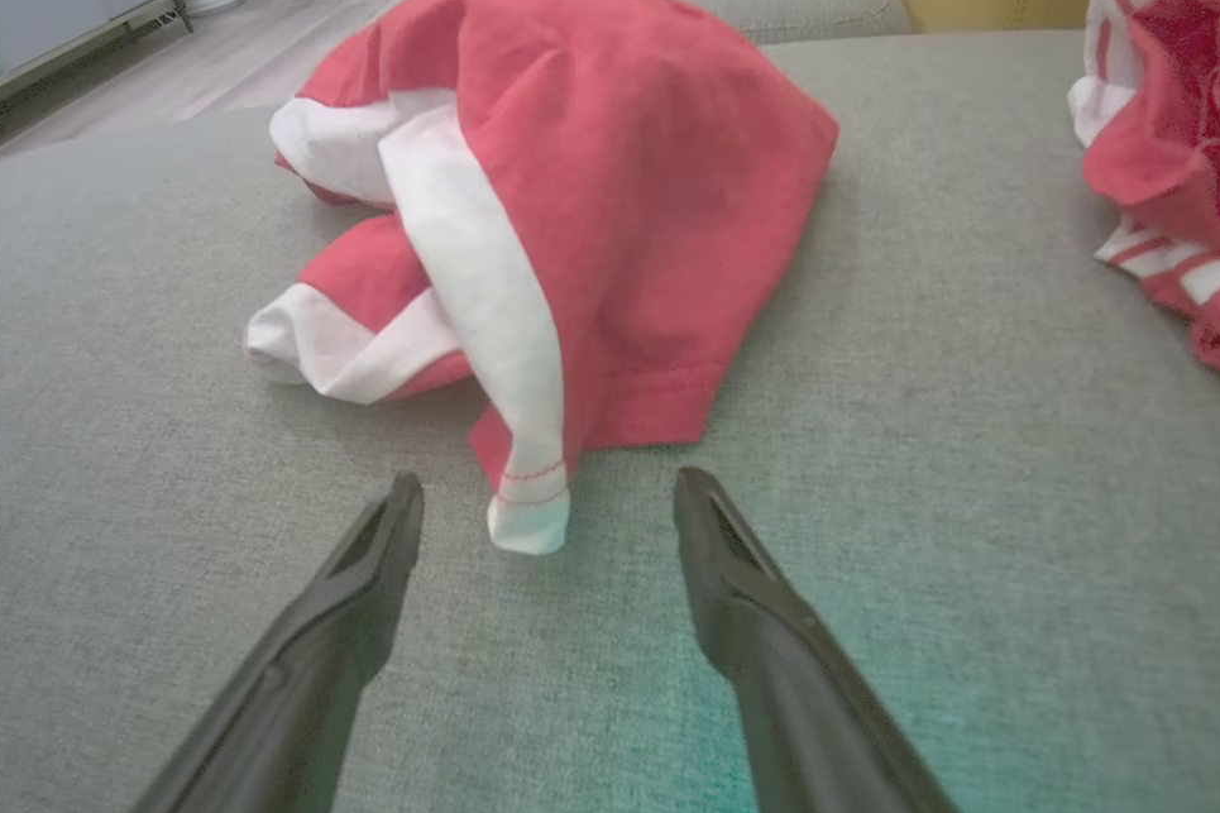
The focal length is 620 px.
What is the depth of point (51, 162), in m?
0.41
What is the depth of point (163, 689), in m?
0.14
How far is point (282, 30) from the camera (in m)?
2.30
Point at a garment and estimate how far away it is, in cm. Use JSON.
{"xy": [584, 146], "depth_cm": 12.6}
